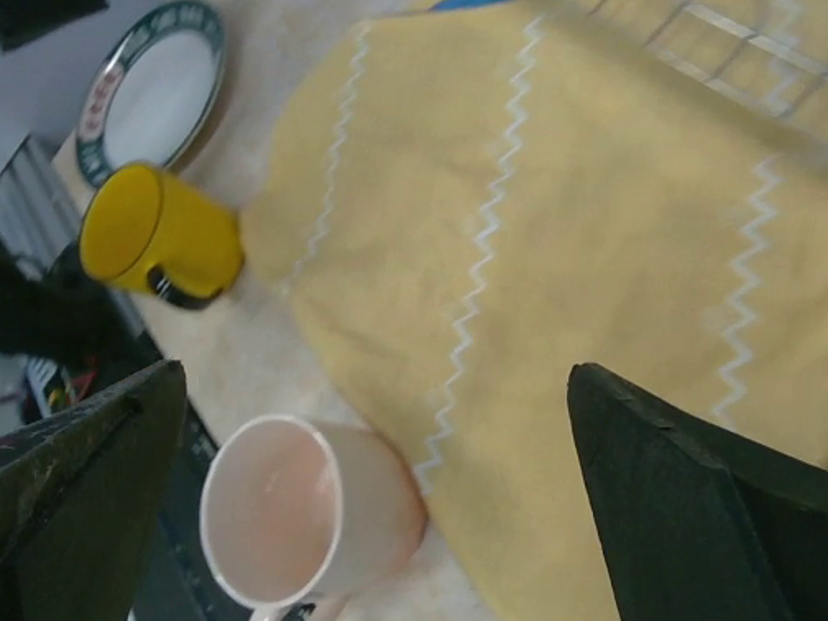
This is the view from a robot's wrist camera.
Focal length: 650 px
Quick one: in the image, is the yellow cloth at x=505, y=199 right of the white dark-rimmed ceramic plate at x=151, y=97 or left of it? Right
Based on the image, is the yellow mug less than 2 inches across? Nope
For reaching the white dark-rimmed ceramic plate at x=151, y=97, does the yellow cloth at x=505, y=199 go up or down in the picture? Up
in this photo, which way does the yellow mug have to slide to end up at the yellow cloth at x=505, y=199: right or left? Right
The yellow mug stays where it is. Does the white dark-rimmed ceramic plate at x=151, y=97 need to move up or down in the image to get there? Down
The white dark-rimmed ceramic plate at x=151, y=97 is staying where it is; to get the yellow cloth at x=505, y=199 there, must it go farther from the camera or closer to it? Farther
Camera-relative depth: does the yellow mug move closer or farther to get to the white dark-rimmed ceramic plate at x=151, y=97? Farther
